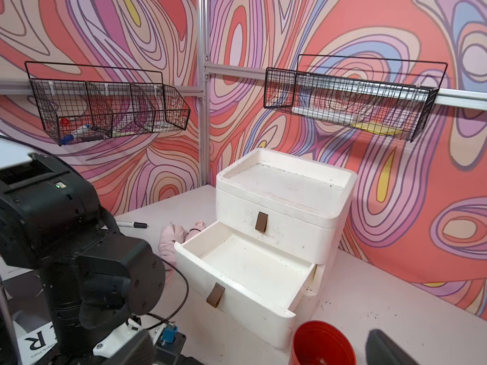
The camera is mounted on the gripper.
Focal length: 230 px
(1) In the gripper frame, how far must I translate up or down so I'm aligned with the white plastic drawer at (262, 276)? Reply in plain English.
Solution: You'd move 26.7 cm down.
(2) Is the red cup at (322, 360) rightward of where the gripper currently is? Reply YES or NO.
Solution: YES
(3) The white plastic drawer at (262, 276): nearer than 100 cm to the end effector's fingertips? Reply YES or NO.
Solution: YES
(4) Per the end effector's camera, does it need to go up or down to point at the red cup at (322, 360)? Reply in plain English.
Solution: Down from the camera's view.
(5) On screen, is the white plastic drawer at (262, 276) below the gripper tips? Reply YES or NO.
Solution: NO.
